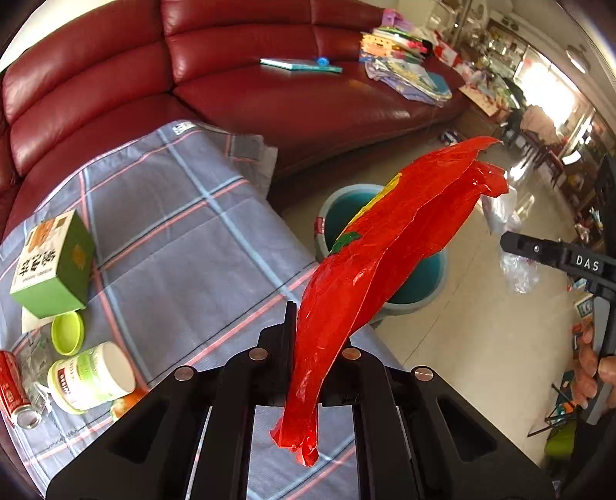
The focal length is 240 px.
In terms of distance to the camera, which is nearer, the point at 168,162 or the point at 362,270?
the point at 362,270

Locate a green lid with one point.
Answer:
[67, 332]

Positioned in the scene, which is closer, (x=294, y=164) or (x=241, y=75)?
(x=294, y=164)

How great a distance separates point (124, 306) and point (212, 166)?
0.707 ft

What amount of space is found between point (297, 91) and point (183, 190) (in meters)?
0.534

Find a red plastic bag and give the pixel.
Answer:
(388, 245)

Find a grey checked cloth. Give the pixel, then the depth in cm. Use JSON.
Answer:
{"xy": [184, 239], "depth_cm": 24.1}

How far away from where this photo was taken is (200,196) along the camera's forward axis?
0.275 metres

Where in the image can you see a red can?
(14, 389)

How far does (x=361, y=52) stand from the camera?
982mm

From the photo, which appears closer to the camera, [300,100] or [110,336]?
[110,336]

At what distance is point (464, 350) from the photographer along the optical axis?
0.699 meters

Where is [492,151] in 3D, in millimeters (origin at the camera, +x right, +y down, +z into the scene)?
(2014, -1039, 1713)

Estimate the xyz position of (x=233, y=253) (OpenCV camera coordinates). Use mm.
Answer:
(-71, 4, 241)

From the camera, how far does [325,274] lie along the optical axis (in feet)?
0.303

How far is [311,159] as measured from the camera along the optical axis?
1.867 ft

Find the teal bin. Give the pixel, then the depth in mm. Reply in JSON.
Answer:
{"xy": [419, 280], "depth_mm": 395}

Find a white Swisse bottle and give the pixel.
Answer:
(91, 377)

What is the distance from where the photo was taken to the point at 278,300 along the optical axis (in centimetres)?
22.3

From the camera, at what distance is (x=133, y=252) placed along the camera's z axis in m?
0.223

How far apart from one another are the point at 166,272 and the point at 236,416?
0.212 m

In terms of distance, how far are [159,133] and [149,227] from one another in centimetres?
21.9

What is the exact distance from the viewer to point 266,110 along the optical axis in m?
0.522
